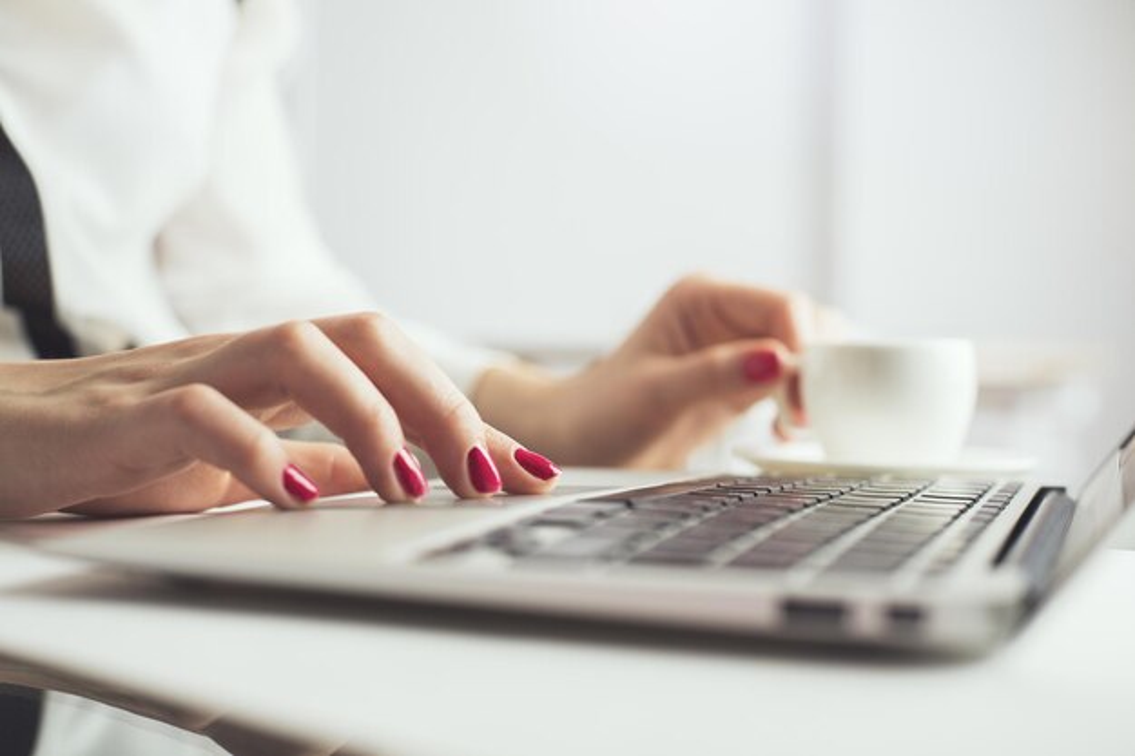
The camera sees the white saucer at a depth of 31.9 in.
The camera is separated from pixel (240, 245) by 45.0 in.
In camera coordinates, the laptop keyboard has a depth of 21.7 in.
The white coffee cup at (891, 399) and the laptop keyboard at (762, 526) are 12.9 in apart.
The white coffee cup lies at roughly 33.9 in from the camera.
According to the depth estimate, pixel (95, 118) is 36.9 in from the camera.
